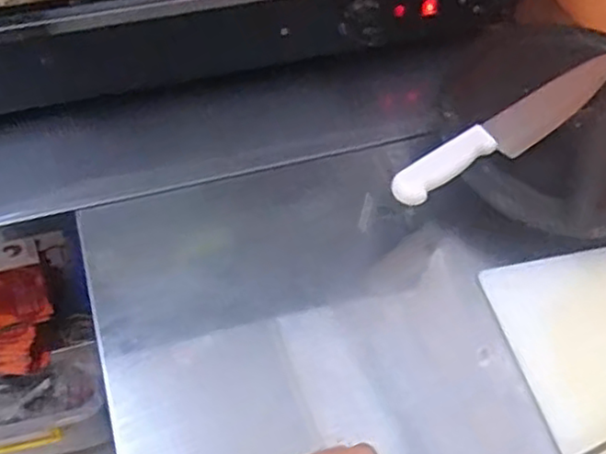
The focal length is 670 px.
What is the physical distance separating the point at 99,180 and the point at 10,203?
115 millimetres

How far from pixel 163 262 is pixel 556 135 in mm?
420

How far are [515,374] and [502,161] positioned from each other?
213mm

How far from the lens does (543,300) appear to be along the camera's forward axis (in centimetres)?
65.6

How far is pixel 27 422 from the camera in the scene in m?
1.060

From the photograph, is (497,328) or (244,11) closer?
(497,328)

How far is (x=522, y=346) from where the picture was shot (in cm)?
63.5

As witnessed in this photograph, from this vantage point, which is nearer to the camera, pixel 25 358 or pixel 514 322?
pixel 514 322

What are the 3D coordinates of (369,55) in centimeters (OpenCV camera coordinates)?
(8.1, -21.1, 83.1)

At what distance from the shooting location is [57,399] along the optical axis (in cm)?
107.7

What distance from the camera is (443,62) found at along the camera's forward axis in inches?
33.68

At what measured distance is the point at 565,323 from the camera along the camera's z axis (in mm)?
638

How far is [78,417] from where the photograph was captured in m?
1.061

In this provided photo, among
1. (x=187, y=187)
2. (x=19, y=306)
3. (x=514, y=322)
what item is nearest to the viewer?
(x=514, y=322)

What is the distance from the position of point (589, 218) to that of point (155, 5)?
488 millimetres

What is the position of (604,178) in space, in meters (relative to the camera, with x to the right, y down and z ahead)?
(0.291, -0.047, 0.663)

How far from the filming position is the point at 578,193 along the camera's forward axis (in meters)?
0.664

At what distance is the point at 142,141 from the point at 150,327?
0.974ft

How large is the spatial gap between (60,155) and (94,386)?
1.454 feet

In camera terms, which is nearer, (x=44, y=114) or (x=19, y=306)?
(x=44, y=114)

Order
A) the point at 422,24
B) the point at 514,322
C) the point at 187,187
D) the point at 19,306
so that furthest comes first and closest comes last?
the point at 19,306 → the point at 422,24 → the point at 187,187 → the point at 514,322

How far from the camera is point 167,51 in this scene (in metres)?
0.755

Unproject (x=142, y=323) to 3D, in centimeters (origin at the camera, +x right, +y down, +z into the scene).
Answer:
(-15.2, 9.2, 63.2)
